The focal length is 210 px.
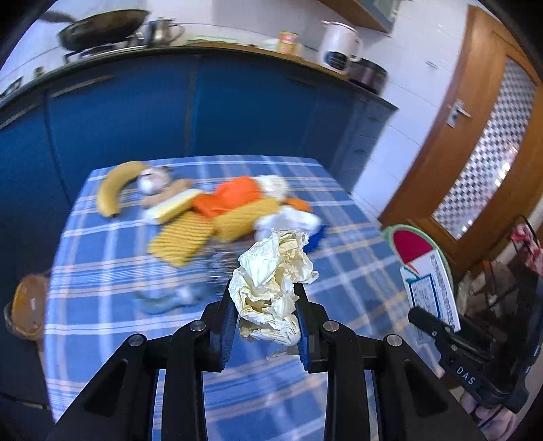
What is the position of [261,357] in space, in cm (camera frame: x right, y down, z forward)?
(-0.5, 12.5, 18.1)

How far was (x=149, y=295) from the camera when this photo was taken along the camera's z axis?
196 mm

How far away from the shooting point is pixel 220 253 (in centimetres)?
25.8

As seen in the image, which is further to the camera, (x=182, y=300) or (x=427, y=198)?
(x=427, y=198)

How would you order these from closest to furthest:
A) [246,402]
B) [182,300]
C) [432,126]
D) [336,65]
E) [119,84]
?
[246,402] < [182,300] < [119,84] < [336,65] < [432,126]

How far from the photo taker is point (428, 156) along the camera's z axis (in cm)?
86.7

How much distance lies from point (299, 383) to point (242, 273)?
0.16 metres

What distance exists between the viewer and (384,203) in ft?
4.42

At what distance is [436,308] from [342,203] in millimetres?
290

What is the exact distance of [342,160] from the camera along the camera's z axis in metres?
1.11

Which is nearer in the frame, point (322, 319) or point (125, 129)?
point (322, 319)

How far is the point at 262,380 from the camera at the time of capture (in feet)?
0.54

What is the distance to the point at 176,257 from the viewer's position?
22.1 centimetres

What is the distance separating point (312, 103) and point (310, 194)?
504 mm

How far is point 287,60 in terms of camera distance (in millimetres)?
474

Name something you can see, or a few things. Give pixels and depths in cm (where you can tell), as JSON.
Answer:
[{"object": "blue checked tablecloth", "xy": [102, 265], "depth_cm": 20.0}, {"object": "wooden door", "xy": [475, 142]}]

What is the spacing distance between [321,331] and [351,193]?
63.39 inches

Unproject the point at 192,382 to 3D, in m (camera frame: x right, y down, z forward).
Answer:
(-0.022, 0.044, 0.047)
